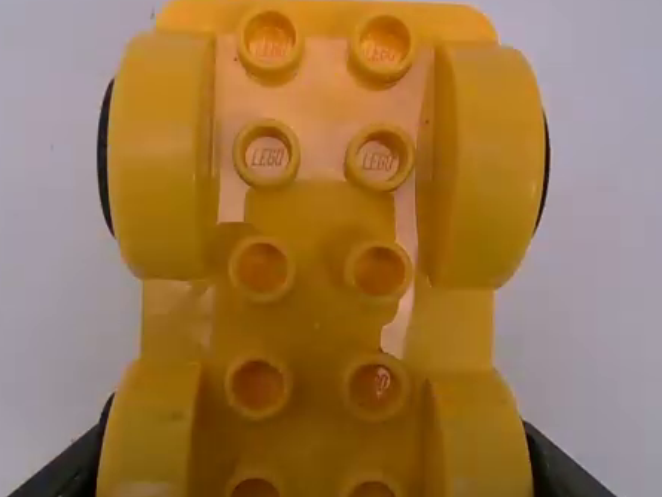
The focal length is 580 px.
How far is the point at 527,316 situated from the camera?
5.84 inches

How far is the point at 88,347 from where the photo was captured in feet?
0.497

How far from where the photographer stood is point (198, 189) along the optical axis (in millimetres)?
73

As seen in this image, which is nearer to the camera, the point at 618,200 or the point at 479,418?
the point at 479,418

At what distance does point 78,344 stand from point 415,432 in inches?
4.14

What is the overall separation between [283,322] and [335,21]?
4.4cm

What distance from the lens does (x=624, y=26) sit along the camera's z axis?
144 millimetres

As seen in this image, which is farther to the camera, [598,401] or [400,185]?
[598,401]

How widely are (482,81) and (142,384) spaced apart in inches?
2.34

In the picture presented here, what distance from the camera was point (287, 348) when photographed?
0.268 ft

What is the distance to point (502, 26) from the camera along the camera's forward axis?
0.145m

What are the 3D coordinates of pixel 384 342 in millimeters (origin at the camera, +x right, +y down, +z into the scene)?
(7, 13, 83)

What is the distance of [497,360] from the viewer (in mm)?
149

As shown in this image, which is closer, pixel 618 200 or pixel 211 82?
pixel 211 82

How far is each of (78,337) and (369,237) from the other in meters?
0.103

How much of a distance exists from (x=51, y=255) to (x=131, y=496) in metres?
0.101

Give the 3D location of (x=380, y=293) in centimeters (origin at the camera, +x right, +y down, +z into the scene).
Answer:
(0.7, 0.6, 8.1)

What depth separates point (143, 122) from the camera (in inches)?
2.77

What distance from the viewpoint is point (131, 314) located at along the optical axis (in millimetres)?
151

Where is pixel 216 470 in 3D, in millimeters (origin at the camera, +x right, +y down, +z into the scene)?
(-16, 31, 79)

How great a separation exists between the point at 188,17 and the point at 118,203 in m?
0.031
